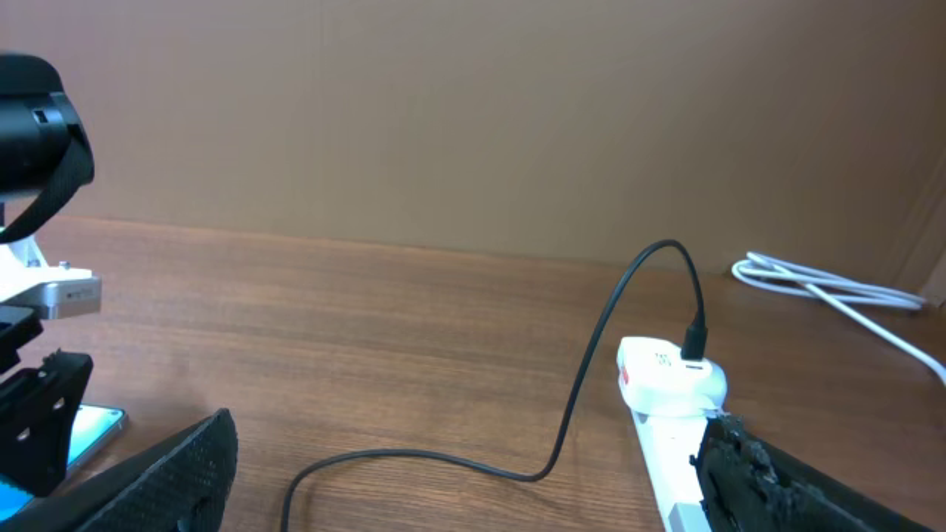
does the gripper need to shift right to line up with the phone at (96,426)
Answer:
no
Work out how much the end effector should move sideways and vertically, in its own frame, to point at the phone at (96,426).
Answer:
24.9 centimeters to the left / 15.8 centimeters down
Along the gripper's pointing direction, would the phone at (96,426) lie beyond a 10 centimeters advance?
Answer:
yes
